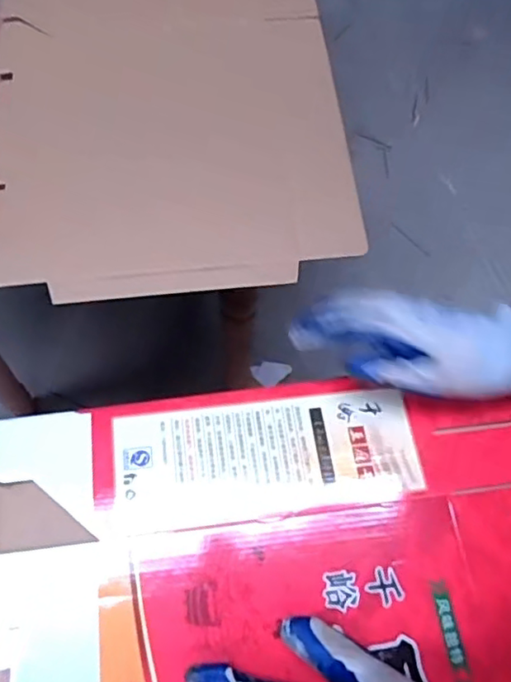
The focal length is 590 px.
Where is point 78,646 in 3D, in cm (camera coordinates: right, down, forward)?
(-12.2, 21.0, 40.2)

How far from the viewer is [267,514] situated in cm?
44.7

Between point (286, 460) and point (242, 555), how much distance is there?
78mm

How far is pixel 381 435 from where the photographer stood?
1.553 feet

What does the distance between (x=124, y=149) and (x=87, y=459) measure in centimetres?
41.5

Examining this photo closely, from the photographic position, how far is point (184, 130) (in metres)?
0.73

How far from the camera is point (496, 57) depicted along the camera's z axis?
207.2 centimetres

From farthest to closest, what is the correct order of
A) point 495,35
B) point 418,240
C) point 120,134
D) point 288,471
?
point 495,35 > point 418,240 > point 120,134 > point 288,471

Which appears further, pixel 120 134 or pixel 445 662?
pixel 120 134

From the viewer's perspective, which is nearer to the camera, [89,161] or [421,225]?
[89,161]

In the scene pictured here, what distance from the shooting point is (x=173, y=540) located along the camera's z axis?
43.1cm

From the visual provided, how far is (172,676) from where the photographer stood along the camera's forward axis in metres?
0.40

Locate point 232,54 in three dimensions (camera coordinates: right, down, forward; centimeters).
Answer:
(-3.1, -36.4, 73.5)

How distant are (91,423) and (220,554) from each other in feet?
0.46

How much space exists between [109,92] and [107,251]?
0.23 m

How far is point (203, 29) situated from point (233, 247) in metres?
0.31

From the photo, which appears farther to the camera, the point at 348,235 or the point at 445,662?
the point at 348,235

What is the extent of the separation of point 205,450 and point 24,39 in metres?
0.60

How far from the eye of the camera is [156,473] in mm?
451

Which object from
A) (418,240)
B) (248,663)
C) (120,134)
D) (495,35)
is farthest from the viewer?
(495,35)

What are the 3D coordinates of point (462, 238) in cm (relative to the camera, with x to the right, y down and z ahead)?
(57.3, -28.9, 165.6)

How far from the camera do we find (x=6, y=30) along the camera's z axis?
0.73m

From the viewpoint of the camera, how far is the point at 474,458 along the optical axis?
472 millimetres
